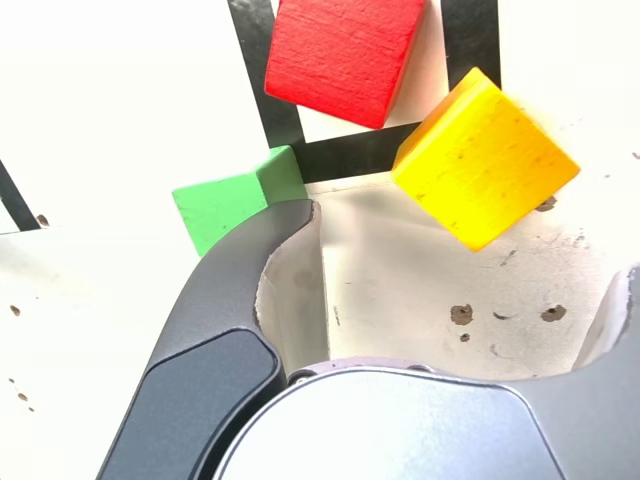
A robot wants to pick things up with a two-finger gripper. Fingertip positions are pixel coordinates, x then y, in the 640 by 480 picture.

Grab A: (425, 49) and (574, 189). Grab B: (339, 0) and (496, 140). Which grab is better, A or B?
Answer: A

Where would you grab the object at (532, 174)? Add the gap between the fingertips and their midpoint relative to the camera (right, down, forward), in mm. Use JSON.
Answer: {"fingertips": [[402, 75], [536, 219]], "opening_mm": 75, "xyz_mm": [58, -34, 145]}

